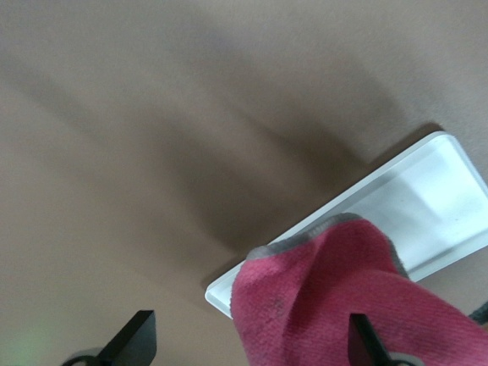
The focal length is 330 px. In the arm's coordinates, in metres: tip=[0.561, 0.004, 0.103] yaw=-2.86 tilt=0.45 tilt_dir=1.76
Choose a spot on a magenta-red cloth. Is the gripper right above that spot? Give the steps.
Magenta-red cloth: at (296, 296)
Where the gripper would land: (259, 266)
Error right in the image ≈ 0.022 m
Error up in the image ≈ -0.006 m
Image right, in the arm's axes = (cos(yaw), sin(yaw)) = (cos(-2.86), sin(-2.86)) = (-0.961, -0.278)
Image up, in the arm's axes = (-sin(yaw), cos(yaw)) = (0.278, -0.961)
Move = error right * image right + error up * image up = 0.022 * (-0.961, -0.278) + (-0.006) * (0.278, -0.961) = (-0.023, 0.000) m
New position = tip + move = (0.561, 0.004) + (-0.023, 0.000) = (0.538, 0.004) m
Length of the move = sqrt((-0.023)^2 + 0.000^2) = 0.023 m
Lined up (within 0.02 m)? 0.023 >= 0.02, so no
